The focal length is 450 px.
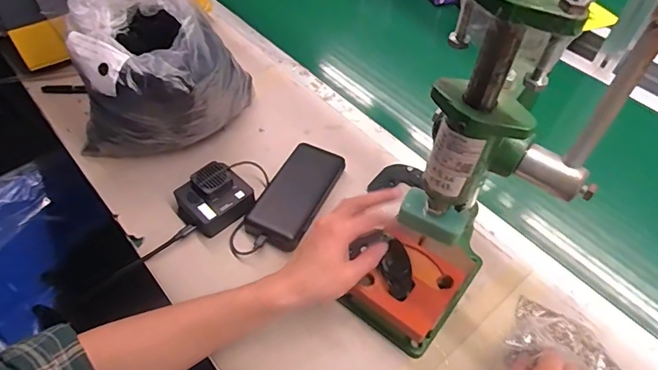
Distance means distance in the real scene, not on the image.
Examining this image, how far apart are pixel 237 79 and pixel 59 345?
407mm

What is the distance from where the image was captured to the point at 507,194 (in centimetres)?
65.1

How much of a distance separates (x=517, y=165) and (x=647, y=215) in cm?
43.0

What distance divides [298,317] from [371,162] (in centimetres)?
27.0

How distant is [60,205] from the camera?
0.821 m

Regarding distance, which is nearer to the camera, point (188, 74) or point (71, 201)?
point (188, 74)

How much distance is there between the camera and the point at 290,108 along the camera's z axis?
0.714 metres

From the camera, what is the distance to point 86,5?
561mm

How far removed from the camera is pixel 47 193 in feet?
2.660

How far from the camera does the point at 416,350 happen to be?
48.1cm

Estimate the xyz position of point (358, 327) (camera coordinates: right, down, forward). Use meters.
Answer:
(0.033, 0.158, 0.497)

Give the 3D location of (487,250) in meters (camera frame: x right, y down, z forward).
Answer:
(0.199, 0.083, 0.565)

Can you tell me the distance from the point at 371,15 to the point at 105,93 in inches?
30.83

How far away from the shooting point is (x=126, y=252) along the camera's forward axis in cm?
105.1

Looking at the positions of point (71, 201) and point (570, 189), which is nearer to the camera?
point (570, 189)

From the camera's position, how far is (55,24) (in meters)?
0.694

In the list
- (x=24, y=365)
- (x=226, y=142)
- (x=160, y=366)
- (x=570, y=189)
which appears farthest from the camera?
(x=226, y=142)

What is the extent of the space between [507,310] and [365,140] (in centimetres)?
30.4

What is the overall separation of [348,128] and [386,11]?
549 mm

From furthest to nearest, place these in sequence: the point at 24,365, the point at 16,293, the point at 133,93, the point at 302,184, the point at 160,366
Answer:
the point at 16,293, the point at 302,184, the point at 133,93, the point at 160,366, the point at 24,365

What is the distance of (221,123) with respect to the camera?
0.628 m

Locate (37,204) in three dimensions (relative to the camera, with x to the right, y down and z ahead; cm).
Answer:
(-51.5, 3.5, 79.5)

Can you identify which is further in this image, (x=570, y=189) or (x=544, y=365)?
(x=544, y=365)
